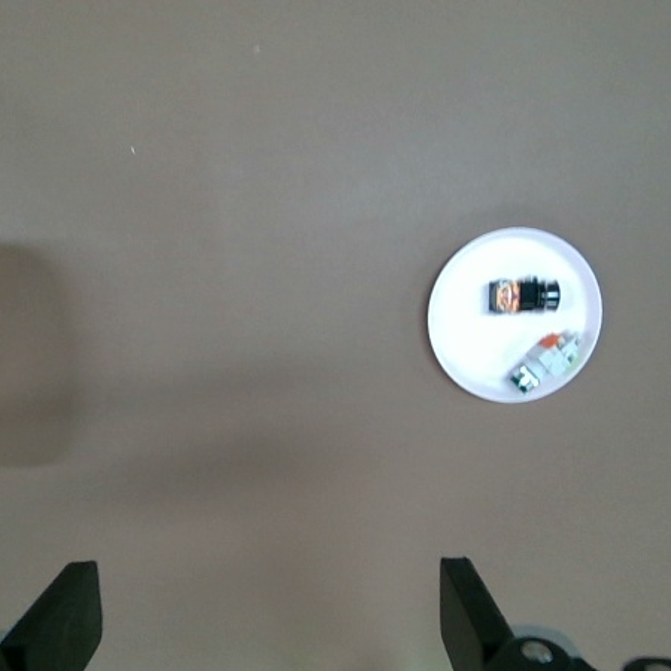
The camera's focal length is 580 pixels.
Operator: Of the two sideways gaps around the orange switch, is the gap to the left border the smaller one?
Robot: No
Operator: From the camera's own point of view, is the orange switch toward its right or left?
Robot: Right
